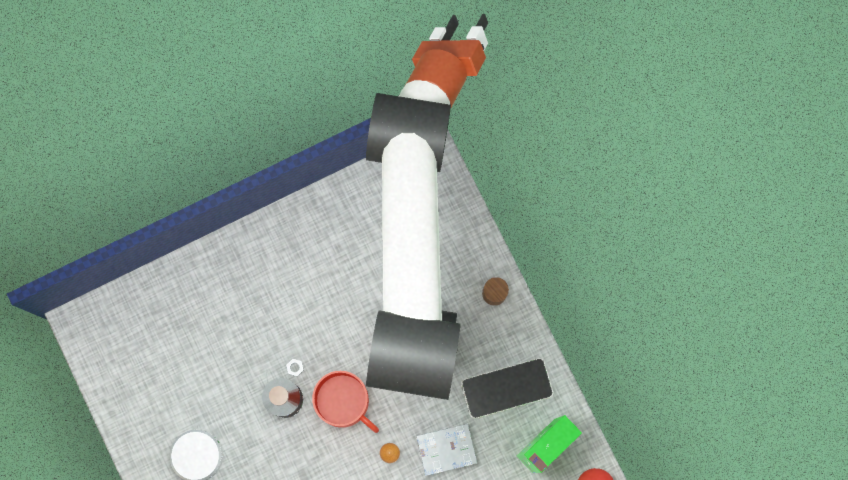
The z-distance from the camera to the box seen at (549,444) is 2.42 metres.
Taking depth into account, the can seen at (196,455) and the spot at pixel (7,429) are 0.82 metres apart.
From the camera, the spot at pixel (7,429) is more distant than the cylinder seen at (495,291) by 0.64 metres.
In camera coordinates, the can seen at (196,455) has a depth of 2.56 metres.
